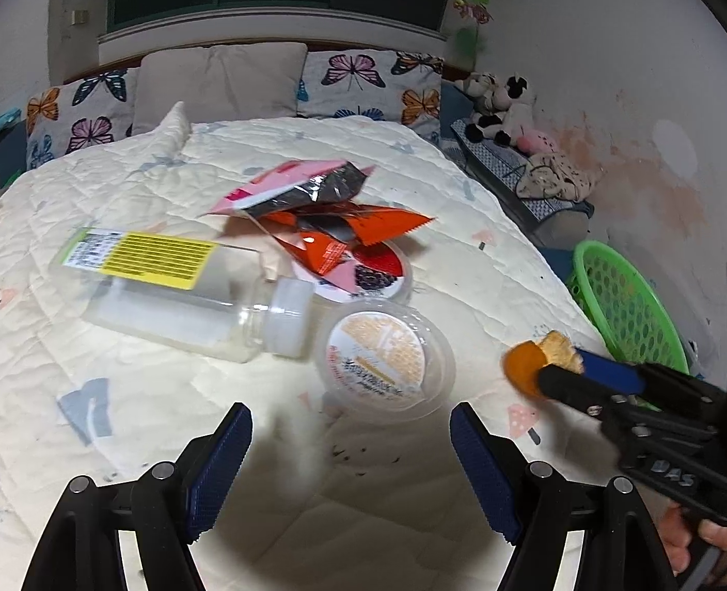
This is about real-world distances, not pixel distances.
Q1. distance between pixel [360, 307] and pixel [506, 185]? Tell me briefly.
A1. Close to 108.3 cm.

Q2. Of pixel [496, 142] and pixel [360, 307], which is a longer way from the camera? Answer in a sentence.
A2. Pixel [496, 142] is farther.

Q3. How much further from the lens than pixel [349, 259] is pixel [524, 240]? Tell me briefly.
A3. About 13.0 cm.

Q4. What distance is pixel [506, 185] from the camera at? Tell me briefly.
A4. About 102.2 cm.

